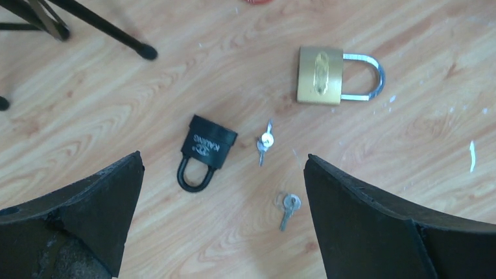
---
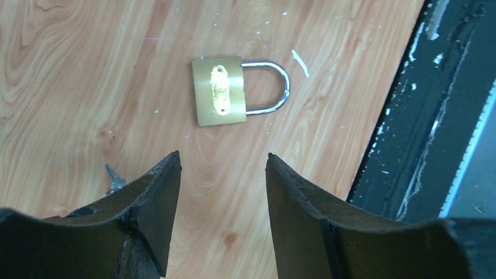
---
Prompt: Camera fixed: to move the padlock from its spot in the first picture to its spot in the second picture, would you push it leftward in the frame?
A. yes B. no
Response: A

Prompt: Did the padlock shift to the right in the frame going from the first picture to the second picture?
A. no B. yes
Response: A

